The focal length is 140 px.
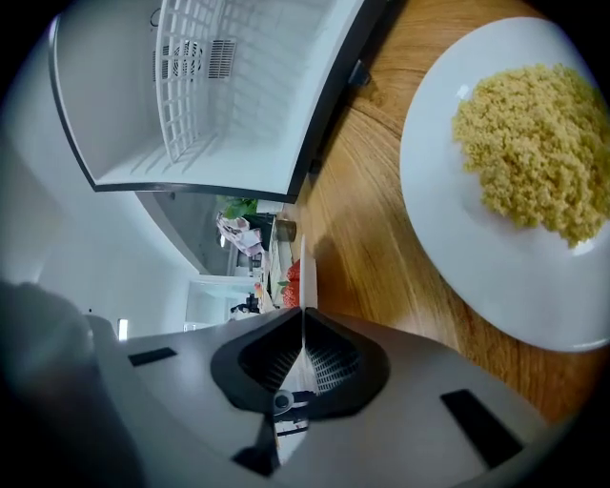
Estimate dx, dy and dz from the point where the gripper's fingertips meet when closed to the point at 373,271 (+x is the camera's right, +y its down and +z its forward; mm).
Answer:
(64, -27, 7)

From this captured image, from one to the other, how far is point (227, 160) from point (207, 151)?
5.9cm

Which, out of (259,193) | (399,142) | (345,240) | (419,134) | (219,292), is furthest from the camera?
(219,292)

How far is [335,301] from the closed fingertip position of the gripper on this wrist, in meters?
0.074

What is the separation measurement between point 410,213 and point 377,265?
0.166 ft

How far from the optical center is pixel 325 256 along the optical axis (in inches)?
7.79

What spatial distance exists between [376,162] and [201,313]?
12.731 feet

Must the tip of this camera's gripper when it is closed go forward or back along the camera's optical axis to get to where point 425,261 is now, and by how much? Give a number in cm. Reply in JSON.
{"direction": "back", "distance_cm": 3.5}

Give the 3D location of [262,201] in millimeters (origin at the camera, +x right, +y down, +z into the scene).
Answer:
(-147, -132, 471)

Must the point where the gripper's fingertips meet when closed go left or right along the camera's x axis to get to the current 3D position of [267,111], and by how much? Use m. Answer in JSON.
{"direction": "left", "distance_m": 0.084}

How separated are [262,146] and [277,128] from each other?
77 mm

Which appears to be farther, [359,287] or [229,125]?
[229,125]

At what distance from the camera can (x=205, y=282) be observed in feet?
8.929

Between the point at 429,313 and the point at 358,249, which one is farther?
the point at 358,249

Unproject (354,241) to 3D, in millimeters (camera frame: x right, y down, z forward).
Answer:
(49, 2, 141)

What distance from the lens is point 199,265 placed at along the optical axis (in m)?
2.766

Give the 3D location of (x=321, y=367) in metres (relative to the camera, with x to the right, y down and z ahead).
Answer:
(0.011, 0.090, 0.082)

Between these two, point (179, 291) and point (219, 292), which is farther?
point (219, 292)

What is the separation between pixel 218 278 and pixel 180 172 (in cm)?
336.3

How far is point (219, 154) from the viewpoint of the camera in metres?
0.233

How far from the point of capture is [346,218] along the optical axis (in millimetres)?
156

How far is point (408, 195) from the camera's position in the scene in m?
0.074

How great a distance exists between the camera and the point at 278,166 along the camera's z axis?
0.780 feet

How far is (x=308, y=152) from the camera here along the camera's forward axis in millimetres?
182

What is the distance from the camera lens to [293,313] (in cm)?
9.6

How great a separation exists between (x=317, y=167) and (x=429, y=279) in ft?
0.727

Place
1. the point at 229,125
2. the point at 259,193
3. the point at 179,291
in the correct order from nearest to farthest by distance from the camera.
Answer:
the point at 259,193
the point at 229,125
the point at 179,291
